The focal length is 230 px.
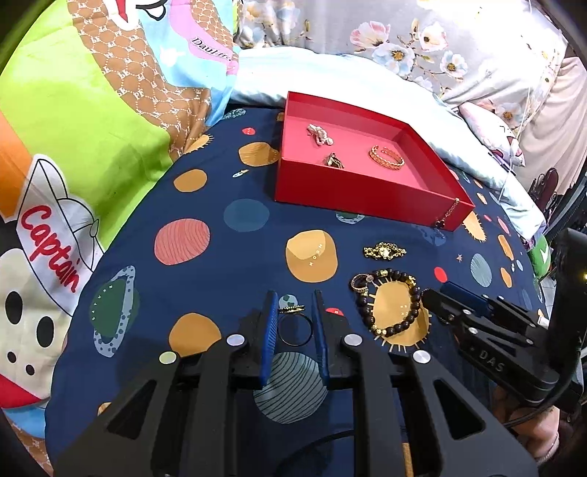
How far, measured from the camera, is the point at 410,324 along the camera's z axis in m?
0.161

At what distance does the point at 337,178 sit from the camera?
19.0 cm

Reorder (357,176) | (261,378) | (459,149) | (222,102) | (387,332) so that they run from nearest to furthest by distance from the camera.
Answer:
(261,378) → (387,332) → (357,176) → (222,102) → (459,149)

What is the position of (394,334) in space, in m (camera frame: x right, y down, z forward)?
(0.079, 0.075, 0.153)

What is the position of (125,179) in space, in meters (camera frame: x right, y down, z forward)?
(-0.157, -0.055, 0.162)

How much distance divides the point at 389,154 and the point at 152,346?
1.326 ft

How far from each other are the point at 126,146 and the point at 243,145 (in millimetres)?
152

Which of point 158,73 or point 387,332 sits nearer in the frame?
point 387,332

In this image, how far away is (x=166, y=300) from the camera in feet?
0.441

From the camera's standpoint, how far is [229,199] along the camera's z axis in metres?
0.206

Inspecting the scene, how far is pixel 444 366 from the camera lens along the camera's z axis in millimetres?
139

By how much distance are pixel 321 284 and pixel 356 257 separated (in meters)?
0.045

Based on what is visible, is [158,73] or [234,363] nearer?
[234,363]

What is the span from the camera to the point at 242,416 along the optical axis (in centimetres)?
10.0

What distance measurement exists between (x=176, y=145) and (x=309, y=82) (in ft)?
1.187

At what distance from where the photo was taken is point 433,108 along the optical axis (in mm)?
772

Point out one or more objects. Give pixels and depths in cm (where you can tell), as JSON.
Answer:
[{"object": "cartoon monkey blanket", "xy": [91, 128]}, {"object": "dark ring", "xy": [295, 327]}, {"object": "red tray", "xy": [367, 200], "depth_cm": 20.9}, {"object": "pale blue pillow", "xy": [348, 84], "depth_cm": 51.3}, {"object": "gold cuff", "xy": [386, 156], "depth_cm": 33.5}, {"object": "dark bead bracelet", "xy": [388, 302]}]

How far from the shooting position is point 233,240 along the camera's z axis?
0.179 meters
